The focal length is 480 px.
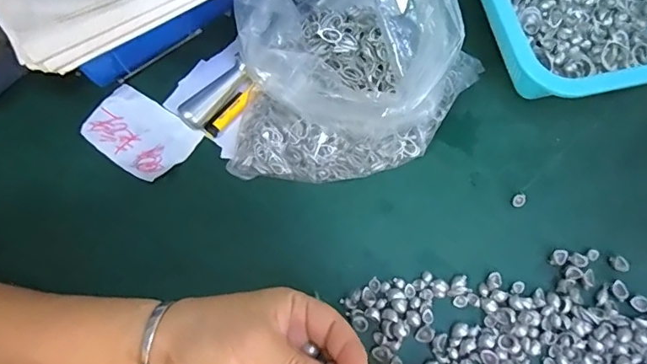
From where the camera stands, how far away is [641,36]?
384mm

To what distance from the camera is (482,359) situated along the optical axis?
316 mm

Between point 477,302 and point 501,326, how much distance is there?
2.2cm

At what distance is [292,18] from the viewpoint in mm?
347

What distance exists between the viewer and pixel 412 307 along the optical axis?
32.9 centimetres

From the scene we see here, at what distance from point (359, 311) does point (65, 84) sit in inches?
11.12

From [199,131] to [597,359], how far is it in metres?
0.323

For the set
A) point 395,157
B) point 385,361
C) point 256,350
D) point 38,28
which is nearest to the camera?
point 256,350

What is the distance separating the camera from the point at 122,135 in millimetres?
364

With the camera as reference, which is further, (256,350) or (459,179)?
(459,179)

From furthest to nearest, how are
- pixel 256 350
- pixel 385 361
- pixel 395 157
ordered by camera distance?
1. pixel 395 157
2. pixel 385 361
3. pixel 256 350

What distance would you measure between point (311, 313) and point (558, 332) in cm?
17.6

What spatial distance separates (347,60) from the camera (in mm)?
336

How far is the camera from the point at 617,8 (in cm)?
38.2

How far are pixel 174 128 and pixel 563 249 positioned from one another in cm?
30.1

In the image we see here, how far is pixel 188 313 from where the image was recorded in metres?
0.263

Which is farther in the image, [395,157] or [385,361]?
[395,157]

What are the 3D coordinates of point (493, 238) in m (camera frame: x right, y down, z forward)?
(0.125, 0.042, 0.345)

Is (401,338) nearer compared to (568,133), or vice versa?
(401,338)

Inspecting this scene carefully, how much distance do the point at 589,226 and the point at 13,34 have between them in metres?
0.393

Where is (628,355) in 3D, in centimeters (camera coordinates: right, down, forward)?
(20.7, 11.8, 31.8)

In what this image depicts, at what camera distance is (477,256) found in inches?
13.47

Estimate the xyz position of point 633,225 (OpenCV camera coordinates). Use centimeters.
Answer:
(23.3, 3.3, 34.8)
